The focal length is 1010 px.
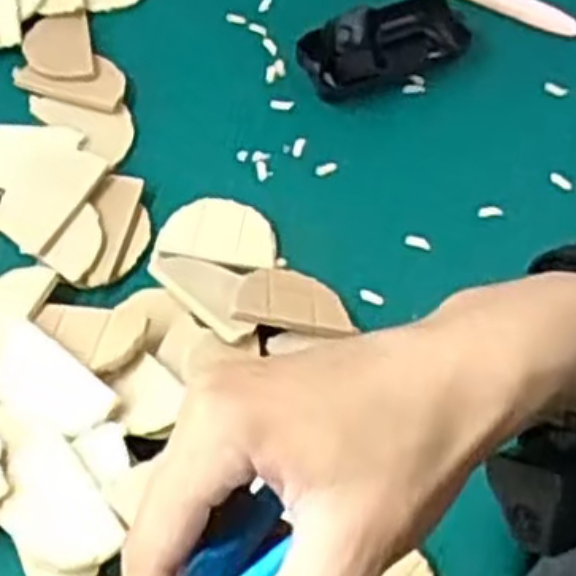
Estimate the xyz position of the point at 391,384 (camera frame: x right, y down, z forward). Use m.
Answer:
(0.028, 0.026, 0.277)

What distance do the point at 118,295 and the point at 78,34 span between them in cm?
19.0

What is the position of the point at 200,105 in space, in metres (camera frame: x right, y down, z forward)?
(-0.055, -0.116, 0.631)

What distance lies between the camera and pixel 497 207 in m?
0.606

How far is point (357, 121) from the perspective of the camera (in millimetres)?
631

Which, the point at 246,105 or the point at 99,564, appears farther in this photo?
the point at 246,105

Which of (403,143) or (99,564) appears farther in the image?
(403,143)

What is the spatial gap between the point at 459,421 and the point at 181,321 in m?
0.292

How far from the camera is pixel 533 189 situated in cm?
61.2

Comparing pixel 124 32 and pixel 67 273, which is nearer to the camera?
pixel 67 273

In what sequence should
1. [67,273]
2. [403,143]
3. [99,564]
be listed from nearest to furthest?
[99,564]
[67,273]
[403,143]

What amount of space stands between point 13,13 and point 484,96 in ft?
1.020

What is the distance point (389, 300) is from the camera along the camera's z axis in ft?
1.905

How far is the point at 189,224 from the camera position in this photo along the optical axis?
58.5cm

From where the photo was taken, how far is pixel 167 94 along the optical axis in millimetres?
632

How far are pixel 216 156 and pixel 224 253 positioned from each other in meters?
0.073

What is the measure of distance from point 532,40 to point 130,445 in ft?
1.229

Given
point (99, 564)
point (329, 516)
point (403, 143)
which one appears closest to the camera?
point (329, 516)

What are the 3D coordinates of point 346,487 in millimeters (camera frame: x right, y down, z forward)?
(15, 50, 263)

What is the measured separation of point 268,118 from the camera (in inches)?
24.96

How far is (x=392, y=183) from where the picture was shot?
0.611 m

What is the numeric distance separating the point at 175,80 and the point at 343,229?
15.0cm

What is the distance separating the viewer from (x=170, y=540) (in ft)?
0.887
